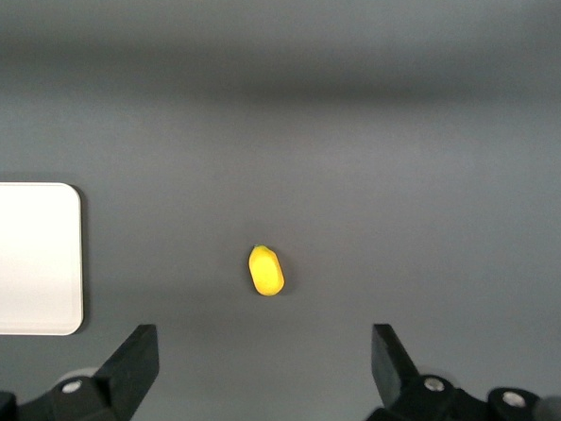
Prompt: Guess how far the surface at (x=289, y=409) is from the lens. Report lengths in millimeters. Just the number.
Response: 623

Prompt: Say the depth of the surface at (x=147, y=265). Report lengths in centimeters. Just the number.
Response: 59.8

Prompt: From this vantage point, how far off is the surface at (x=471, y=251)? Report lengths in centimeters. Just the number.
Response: 59.0

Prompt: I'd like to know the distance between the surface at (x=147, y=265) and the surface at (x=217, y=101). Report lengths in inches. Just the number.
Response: 11.0

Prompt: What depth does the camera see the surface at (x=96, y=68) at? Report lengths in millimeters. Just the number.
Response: 568

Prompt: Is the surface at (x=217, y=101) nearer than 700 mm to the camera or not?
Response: yes

